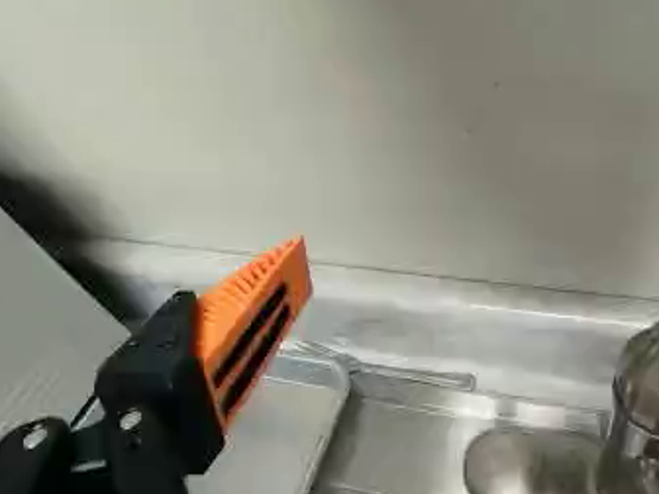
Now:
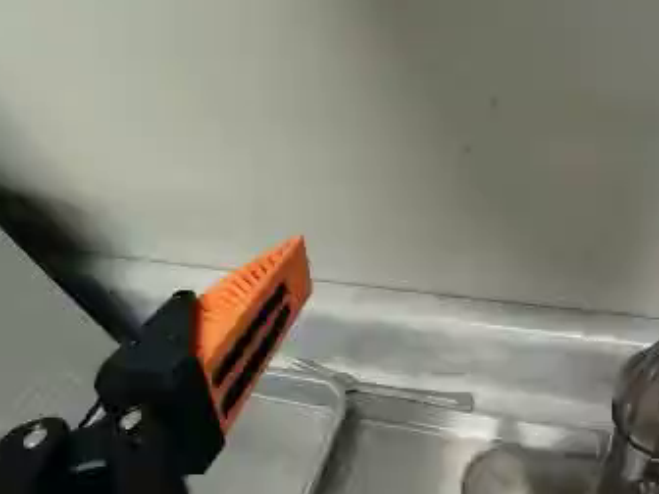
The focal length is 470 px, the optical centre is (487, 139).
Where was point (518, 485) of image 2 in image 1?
[518, 463]
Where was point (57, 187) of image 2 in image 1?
[59, 170]
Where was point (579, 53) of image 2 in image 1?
[583, 33]
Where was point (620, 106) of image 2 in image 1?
[624, 87]
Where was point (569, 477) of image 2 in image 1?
[569, 455]
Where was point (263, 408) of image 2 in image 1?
[266, 389]
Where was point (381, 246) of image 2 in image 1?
[383, 228]
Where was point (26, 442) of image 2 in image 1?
on the gripper
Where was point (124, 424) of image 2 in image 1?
on the gripper
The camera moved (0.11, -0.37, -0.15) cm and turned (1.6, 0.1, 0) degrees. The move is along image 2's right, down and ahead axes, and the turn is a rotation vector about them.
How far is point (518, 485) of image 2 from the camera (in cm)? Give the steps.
Same point in image 1: (518, 463)
Lens distortion: small
Corrected for the turn = (518, 463) rotated by (-1.6, -0.1, 0) degrees = (518, 483)
Parallax in y = 483 − 485 = -2 px, too small to triangulate
Depth by eye ≈ 37.4 cm
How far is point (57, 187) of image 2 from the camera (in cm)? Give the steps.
Same point in image 1: (59, 170)
Lens distortion: small
Corrected for the turn = (59, 170) rotated by (-1.6, -0.1, 0) degrees = (57, 183)
Parallax in y = 183 − 187 = -4 px, too small to triangulate
Depth by eye ≈ 42.7 cm
